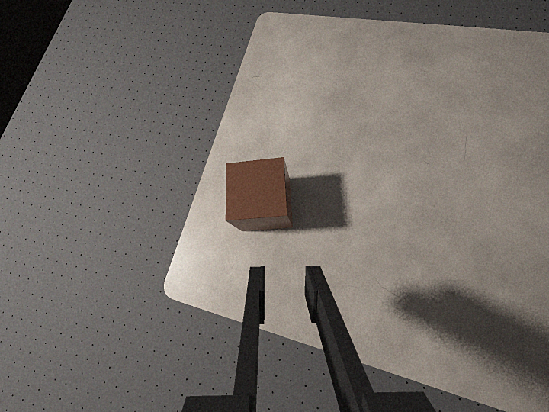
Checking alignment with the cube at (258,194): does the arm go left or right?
left
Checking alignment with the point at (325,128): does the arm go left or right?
right
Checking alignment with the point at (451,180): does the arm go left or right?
right
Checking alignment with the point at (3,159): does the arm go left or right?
left
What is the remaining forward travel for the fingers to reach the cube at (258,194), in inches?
2.6 in
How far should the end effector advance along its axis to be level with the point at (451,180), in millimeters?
90 mm
